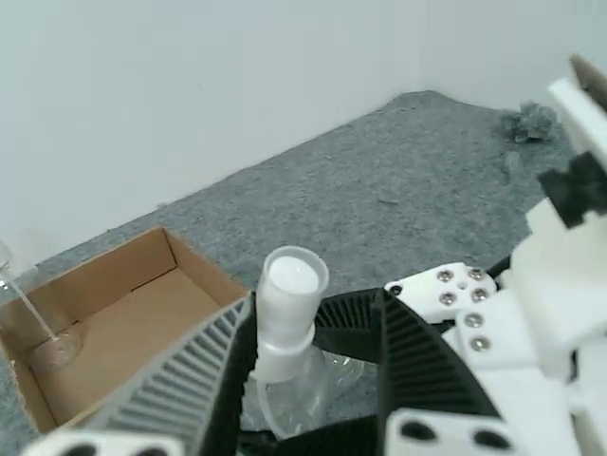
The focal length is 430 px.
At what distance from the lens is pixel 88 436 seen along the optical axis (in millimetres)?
71

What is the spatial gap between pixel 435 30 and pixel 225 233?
50.2cm

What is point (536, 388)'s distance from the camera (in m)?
0.118

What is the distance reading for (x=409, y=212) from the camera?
484 mm

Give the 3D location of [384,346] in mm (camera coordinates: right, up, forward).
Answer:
(21, -29, 107)

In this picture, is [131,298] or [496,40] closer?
[131,298]

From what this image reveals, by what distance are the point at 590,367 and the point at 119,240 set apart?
481 millimetres

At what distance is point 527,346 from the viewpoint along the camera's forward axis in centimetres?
12.5

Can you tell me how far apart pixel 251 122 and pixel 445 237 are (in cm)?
31.2

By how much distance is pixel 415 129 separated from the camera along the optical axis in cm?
66.9

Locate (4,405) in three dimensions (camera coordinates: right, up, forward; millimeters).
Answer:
(-227, -133, 324)

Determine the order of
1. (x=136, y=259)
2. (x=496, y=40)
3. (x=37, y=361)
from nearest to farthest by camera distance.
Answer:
(x=37, y=361) < (x=136, y=259) < (x=496, y=40)

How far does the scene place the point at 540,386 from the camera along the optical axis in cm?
11.8

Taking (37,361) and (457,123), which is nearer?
(37,361)

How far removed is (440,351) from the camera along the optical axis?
0.104 metres

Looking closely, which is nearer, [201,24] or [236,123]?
[201,24]

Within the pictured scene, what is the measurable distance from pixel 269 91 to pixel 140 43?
0.186m

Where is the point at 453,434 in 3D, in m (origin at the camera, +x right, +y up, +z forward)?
(0.027, -0.037, 0.077)

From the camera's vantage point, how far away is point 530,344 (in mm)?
125

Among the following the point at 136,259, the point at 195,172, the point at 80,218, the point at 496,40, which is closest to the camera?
the point at 136,259

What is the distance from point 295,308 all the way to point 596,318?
0.080 meters

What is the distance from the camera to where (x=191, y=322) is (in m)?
0.374

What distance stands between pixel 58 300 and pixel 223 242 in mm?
168
